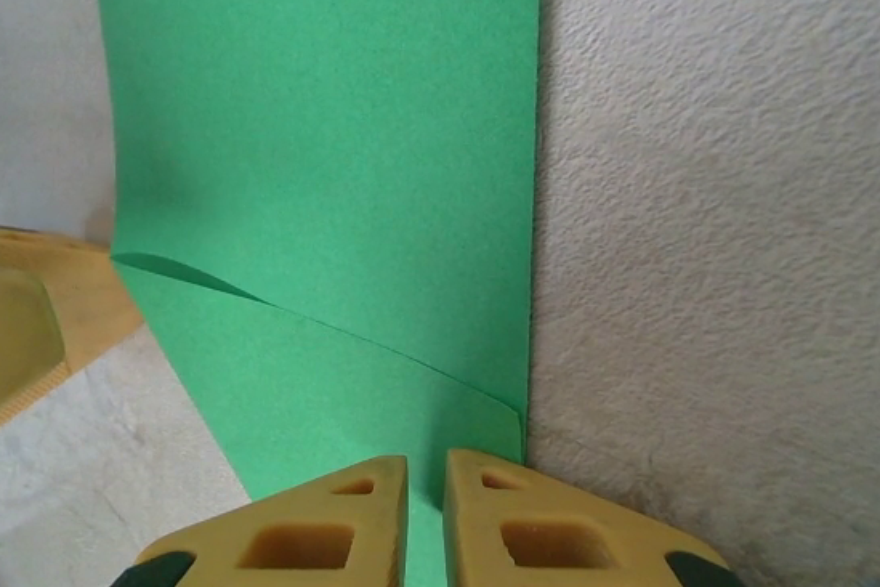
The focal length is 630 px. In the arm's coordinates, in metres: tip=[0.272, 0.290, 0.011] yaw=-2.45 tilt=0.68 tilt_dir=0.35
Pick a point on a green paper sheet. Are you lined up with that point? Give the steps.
Green paper sheet: pixel (322, 32)
Where the gripper would land if lowered vertically: (437, 476)
Gap right in the picture ≈ -0.018 m
Gap up in the picture ≈ 0.064 m
Picture right, in the arm's axes = (cos(yaw), sin(yaw)) = (cos(-2.45), sin(-2.45)) = (-0.770, -0.638)
Picture up, in the arm's axes = (-sin(yaw), cos(yaw)) = (0.638, -0.770)
Move = gap right * picture right + gap up * picture up = -0.018 * (-0.770, -0.638) + 0.064 * (0.638, -0.770) = (0.055, -0.038) m
New position = tip + move = (0.272, 0.290) + (0.055, -0.038) = (0.327, 0.252) m
Length of the move = sqrt(0.055^2 + (-0.038)^2) = 0.067 m
Lined up (within 0.02 m)? 0.067 >= 0.02, so no
